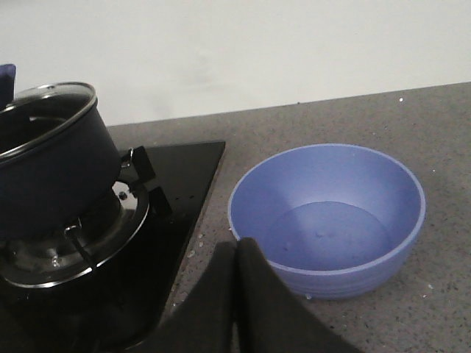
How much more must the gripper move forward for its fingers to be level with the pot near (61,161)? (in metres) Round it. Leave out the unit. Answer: 0.20
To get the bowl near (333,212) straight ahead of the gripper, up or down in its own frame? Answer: down
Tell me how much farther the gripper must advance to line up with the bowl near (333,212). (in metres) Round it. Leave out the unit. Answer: 0.21
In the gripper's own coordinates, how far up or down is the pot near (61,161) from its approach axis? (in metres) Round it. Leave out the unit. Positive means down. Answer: 0.03
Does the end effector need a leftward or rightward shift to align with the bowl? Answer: right
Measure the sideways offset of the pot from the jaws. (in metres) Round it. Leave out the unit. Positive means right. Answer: -0.15
